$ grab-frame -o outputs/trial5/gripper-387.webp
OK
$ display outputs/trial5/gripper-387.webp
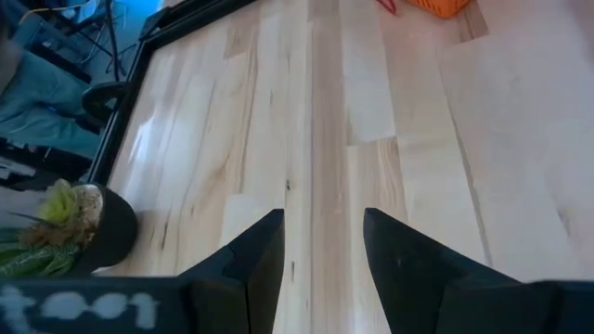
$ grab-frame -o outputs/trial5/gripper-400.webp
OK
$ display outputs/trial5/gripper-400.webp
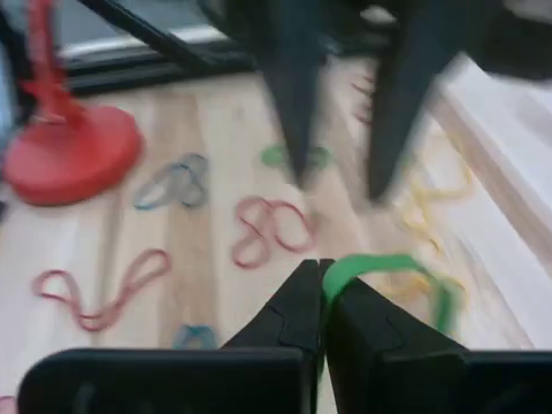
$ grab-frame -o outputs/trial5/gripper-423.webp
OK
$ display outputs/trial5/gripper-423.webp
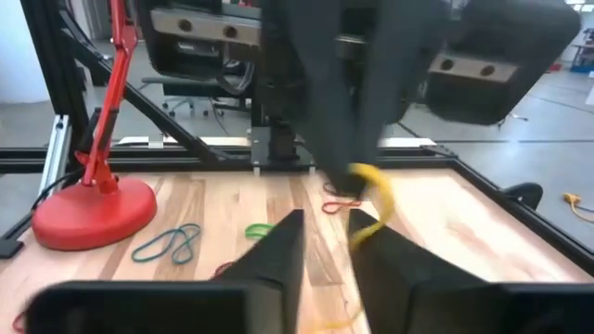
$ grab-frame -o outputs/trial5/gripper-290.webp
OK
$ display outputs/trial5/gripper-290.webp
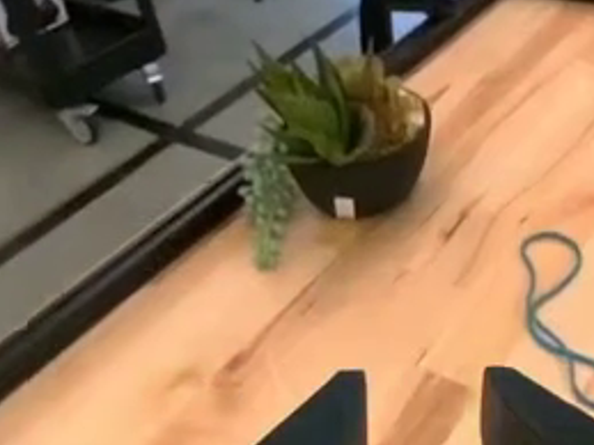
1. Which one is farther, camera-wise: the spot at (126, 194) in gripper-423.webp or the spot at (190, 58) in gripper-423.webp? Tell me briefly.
The spot at (126, 194) in gripper-423.webp is more distant.
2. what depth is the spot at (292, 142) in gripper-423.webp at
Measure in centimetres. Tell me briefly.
I'd say 58.4 cm.
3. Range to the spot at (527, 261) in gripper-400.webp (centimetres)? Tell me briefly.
Estimated at 29.9 cm.
